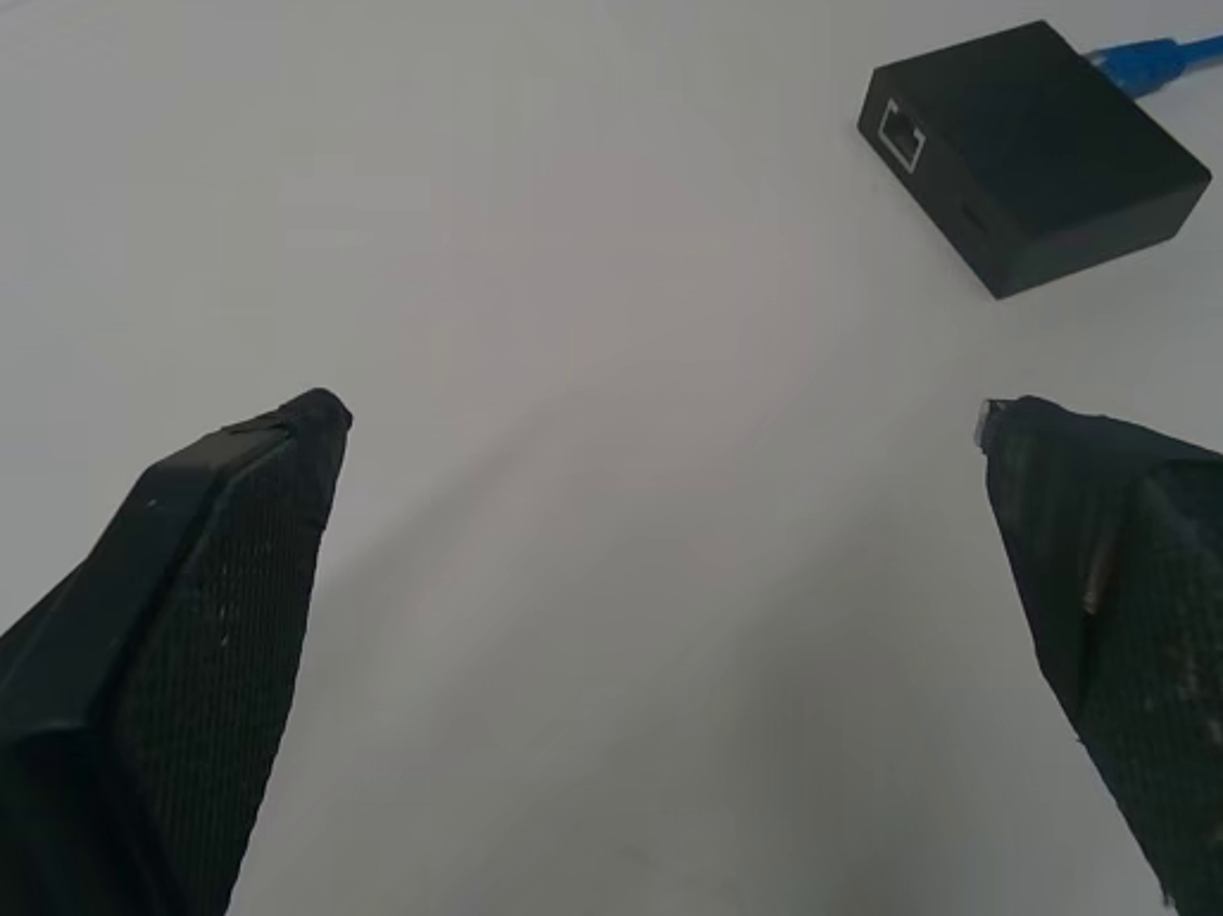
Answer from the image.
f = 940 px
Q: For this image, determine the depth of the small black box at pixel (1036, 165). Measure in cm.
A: It's roughly 19 centimetres from the lens.
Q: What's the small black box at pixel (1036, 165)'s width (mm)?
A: Best guess: 60 millimetres.
